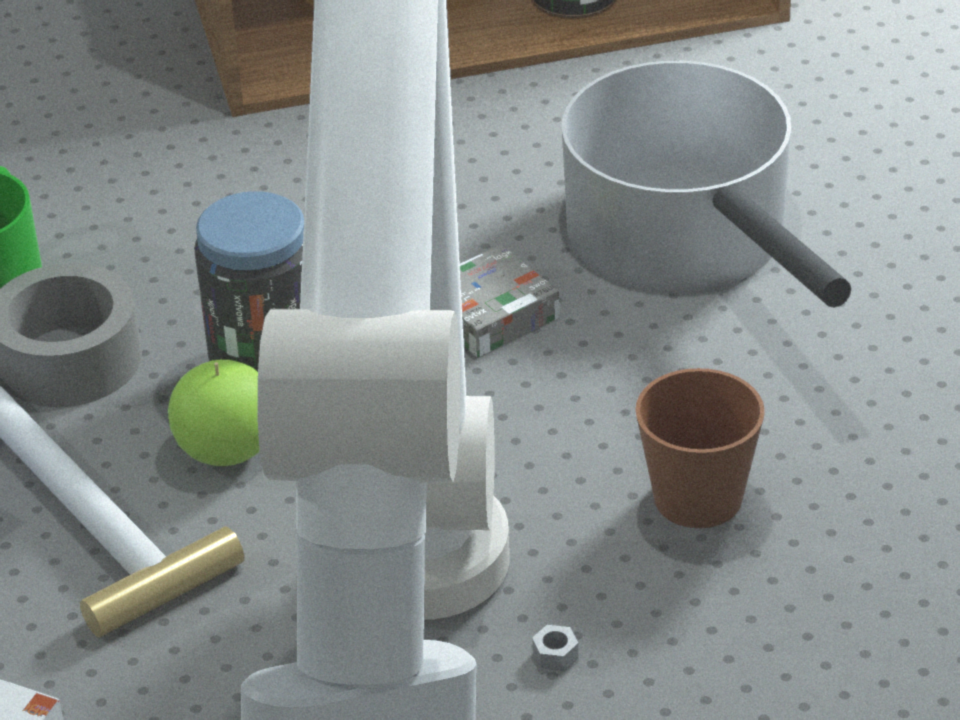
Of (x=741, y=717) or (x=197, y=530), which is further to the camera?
(x=197, y=530)

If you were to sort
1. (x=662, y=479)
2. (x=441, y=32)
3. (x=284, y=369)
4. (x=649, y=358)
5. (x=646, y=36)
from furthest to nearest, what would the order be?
1. (x=646, y=36)
2. (x=649, y=358)
3. (x=662, y=479)
4. (x=441, y=32)
5. (x=284, y=369)

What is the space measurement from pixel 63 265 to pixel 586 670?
1.736 feet

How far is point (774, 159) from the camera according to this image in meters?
1.97

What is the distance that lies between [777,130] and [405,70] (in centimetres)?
69.2

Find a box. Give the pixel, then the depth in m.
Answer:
(502, 300), 1.965 m

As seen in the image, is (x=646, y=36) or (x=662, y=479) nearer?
(x=662, y=479)

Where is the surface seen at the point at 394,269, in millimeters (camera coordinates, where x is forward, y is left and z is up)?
(1353, 43, 45)

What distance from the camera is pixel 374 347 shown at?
1.32 meters

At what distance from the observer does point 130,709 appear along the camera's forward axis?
1705 millimetres

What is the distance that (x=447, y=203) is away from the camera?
1.59m

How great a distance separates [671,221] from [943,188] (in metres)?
0.26

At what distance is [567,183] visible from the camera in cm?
202.1

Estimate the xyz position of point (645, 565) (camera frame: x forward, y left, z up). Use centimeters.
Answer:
(178.7, -10.9, -13.6)

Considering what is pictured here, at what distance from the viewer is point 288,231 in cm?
184.9

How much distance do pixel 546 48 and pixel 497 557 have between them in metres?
0.63

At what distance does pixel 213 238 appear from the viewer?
6.057 feet

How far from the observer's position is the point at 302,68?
7.344 ft

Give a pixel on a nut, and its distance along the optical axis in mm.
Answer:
(555,639), 1730 mm
